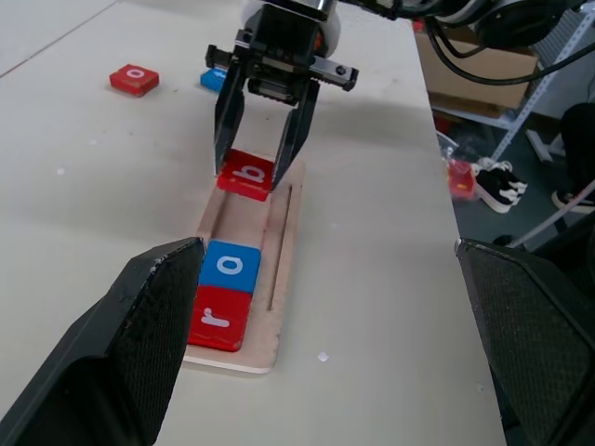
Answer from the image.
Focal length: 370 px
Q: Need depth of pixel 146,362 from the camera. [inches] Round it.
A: Somewhere near 3 in.
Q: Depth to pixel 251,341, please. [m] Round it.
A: Somewhere near 0.18 m.
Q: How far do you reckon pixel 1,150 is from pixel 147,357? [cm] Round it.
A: It comes to 24 cm.
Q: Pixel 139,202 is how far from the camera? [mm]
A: It's about 227 mm away.
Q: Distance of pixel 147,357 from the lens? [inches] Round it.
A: Roughly 3 in from the viewpoint.
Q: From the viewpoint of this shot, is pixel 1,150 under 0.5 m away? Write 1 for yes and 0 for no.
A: 1
